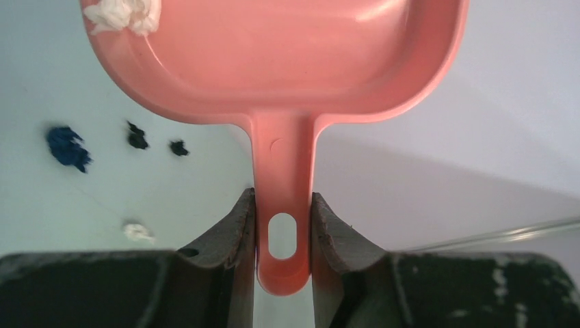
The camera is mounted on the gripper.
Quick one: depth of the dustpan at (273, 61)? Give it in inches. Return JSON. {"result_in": 5.3}
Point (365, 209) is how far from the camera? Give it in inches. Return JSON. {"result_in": 36.5}
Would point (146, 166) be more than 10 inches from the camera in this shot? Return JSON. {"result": true}
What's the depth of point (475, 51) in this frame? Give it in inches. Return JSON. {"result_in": 24.4}
